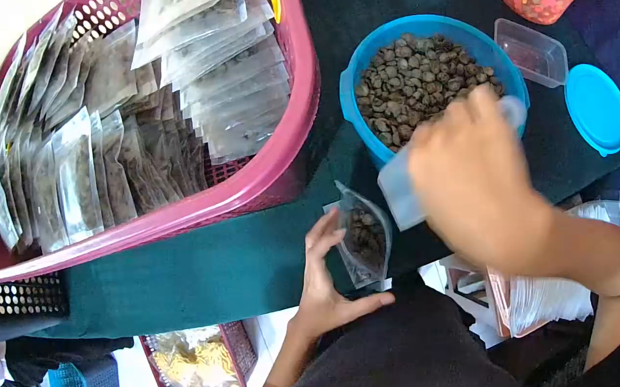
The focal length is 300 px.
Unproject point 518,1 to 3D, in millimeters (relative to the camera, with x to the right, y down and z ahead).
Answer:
(436, -410, 425)

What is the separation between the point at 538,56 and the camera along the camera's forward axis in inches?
17.07

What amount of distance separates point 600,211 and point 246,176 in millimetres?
698

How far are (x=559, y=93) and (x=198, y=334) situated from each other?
4.216 ft

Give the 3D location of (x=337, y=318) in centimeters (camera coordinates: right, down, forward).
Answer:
(2.6, 13.2, 29.4)

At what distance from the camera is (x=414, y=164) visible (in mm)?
166

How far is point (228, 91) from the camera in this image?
0.334 meters

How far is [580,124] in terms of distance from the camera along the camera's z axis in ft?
1.291

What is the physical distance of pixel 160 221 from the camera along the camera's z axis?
0.180 m

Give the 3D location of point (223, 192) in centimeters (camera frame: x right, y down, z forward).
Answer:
(-5.1, 0.0, 17.1)

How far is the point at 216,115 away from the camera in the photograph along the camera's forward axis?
360 mm

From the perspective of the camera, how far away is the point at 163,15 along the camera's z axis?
0.711ft

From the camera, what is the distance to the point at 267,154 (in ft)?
0.540

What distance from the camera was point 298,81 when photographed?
168 mm
